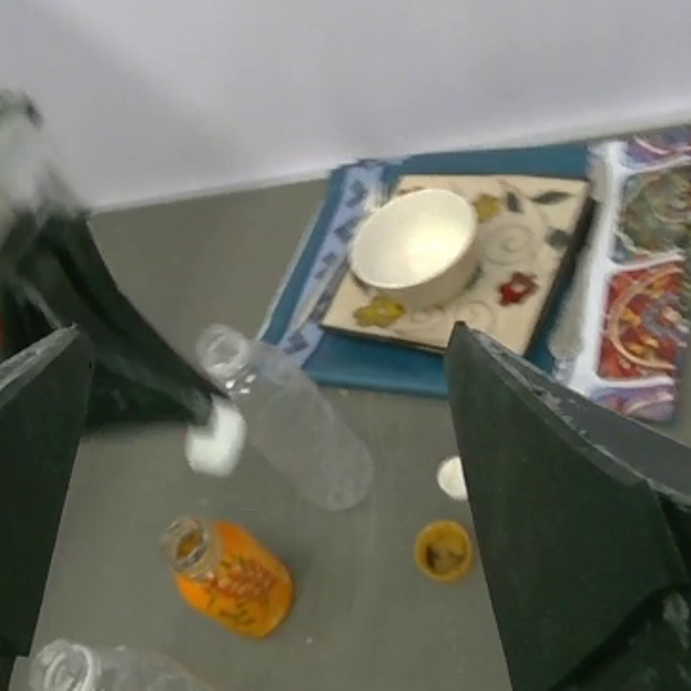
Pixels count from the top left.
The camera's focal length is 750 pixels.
Ranking the white cap near column 217, row 443 and the fork near column 331, row 283 by depth, the farther comes out as the fork.
The breadth of the white cap near column 217, row 443 is about 1.0 in.
Measured across, the bottle near column 297, row 429 comes to 2.3 in.
From the viewpoint of this photo, the bottle near column 297, row 429 is 20.7 in away.
